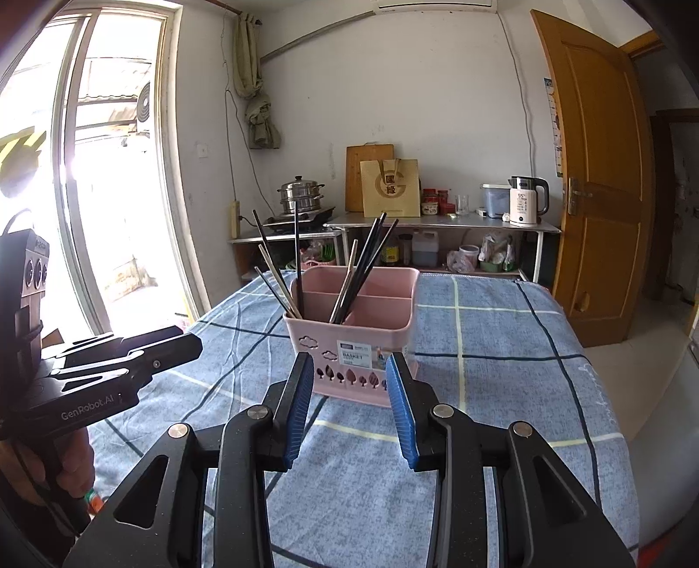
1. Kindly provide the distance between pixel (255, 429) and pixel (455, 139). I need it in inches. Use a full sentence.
The direct distance between pixel (255, 429) and pixel (455, 139) works out to 67.9 inches.
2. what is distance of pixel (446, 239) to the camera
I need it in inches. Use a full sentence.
The estimated depth of pixel (446, 239) from the camera is 61.6 inches.
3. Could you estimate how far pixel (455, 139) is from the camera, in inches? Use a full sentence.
Looking through the camera, pixel (455, 139) is about 52.4 inches away.
